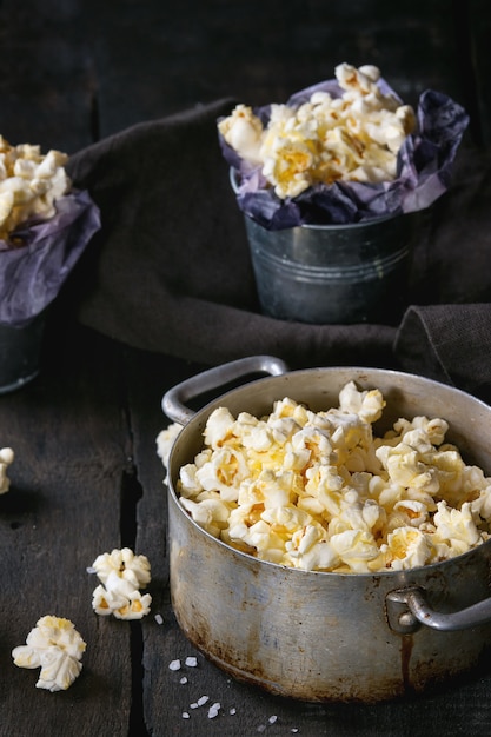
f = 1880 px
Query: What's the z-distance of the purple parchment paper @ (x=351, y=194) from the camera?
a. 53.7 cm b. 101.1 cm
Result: b
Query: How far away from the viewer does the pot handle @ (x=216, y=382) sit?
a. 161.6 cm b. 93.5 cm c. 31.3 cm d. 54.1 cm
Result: b
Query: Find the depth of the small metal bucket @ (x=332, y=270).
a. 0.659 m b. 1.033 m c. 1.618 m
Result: b
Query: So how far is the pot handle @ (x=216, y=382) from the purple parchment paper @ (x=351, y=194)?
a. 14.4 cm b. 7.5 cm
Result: a
